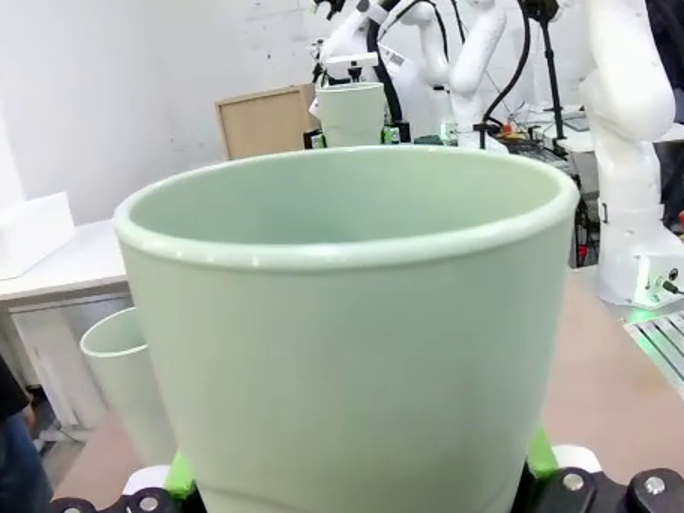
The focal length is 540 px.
Where along the depth axis is the surface at (485, 308), counting from the camera? Use metres.

0.07 metres

depth from camera for the surface at (140, 257)
Use metres.

0.07 metres

Estimate how far from the lens the surface at (42, 203) is. Use metres.

1.42 metres

From where this photo was taken, how far away is the surface at (657, 273)? Use metres.

0.82 metres

Which is the more distant of the surface at (282, 77) and the surface at (431, 56)?

the surface at (282, 77)

